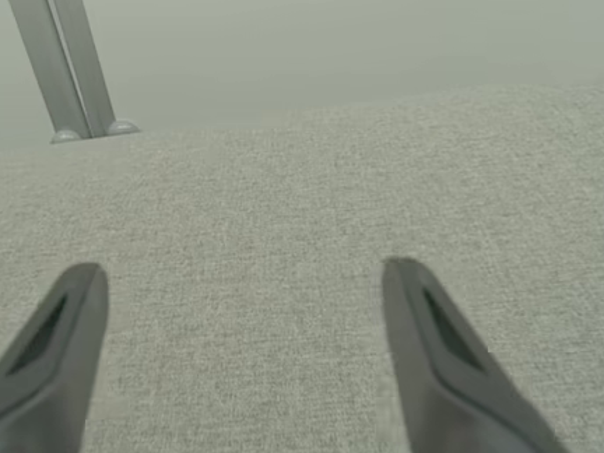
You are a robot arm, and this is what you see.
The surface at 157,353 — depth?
Estimated at 25.0 centimeters.
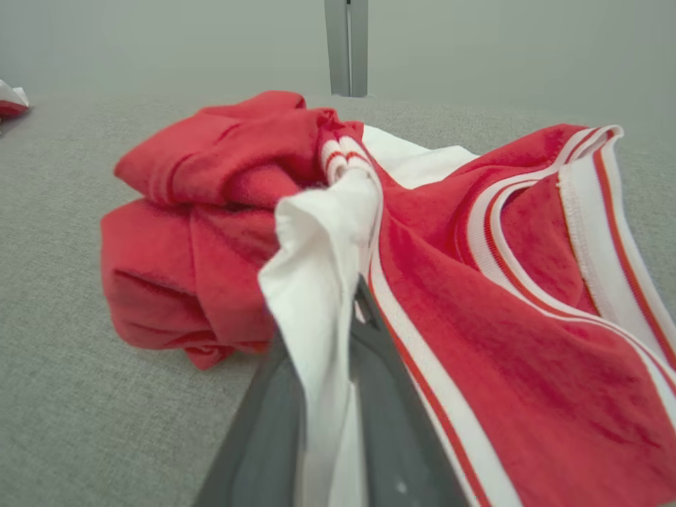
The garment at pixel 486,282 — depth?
Estimated at 13.4 centimeters.
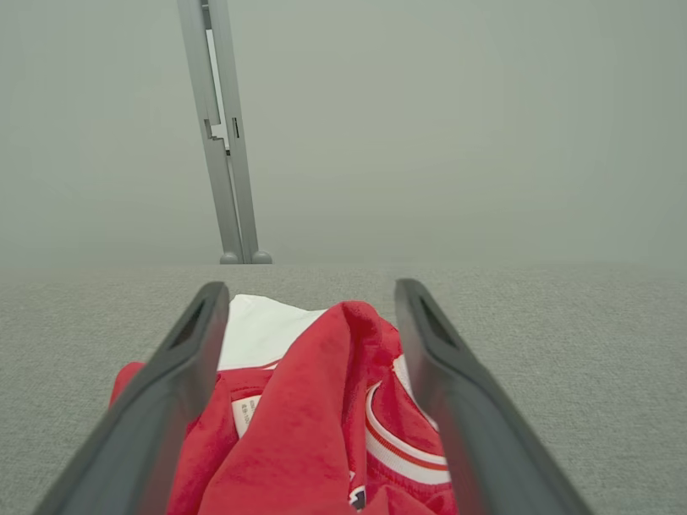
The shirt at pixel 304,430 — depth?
Estimated at 20.1 centimeters.
